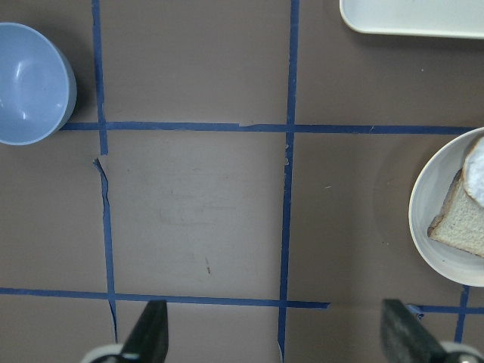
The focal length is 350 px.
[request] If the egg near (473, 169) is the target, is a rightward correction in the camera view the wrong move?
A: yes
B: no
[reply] B: no
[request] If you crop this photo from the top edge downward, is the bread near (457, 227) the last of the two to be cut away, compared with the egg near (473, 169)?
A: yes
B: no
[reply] A: yes
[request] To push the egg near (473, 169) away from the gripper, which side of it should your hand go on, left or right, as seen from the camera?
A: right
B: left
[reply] B: left
